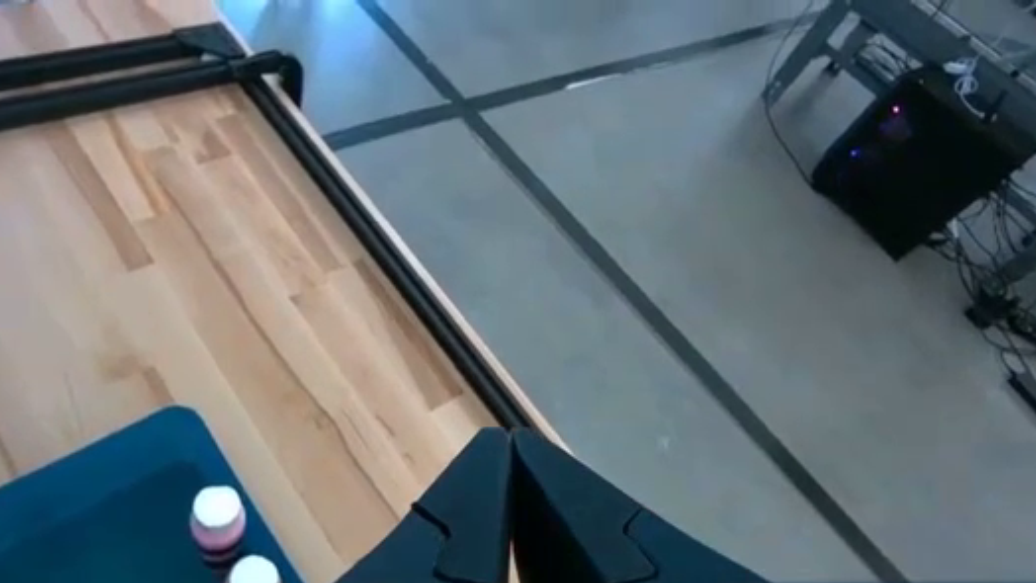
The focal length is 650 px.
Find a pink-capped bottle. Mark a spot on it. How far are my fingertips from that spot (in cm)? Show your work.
Where the fingertips would meet: at (524, 461), depth: about 10.9 cm
Pink-capped bottle: at (216, 524), depth: about 38.8 cm
Forward = object depth - fingertip depth = 38.8 - 10.9 = 27.9 cm
Right of the fingertips: about -15.9 cm
Down from the fingertips: about 8.7 cm
Distance = sqrt(forward^2 + right^2 + down^2) = sqrt(27.9^2 + (-15.9)^2 + 8.7^2) = 33.3 cm
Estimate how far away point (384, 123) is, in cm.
209.8
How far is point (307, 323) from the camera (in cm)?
59.2
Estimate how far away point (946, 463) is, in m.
1.967
